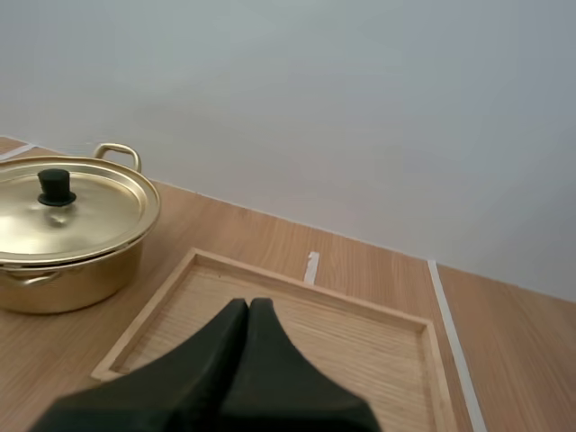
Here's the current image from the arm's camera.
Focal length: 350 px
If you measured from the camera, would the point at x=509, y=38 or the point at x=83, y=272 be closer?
the point at x=83, y=272
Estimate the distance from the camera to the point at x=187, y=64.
about 16.6 in
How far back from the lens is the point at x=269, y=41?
about 15.4 in
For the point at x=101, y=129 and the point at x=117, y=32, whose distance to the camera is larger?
the point at x=101, y=129
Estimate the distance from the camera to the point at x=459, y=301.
about 16.8 in
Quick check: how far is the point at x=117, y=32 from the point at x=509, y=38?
about 17.3 in
